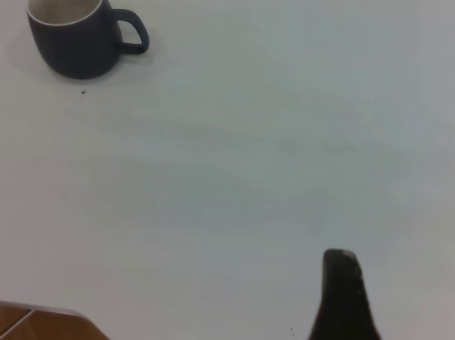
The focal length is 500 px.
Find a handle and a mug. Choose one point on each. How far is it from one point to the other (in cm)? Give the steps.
Handle: pixel (120, 14), depth ≈ 54.6 cm
Mug: pixel (73, 21), depth ≈ 55.1 cm
Difference across the image ≈ 5.3 cm
Depth difference = 55.1 - 54.6 = 0.5 cm
Distance = sqrt(difference across the image^2 + depth difference^2) = sqrt(5.3^2 + 0.5^2) = 5.3 cm
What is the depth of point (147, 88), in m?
0.582
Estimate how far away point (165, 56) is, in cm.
60.7
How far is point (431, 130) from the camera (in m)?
0.558
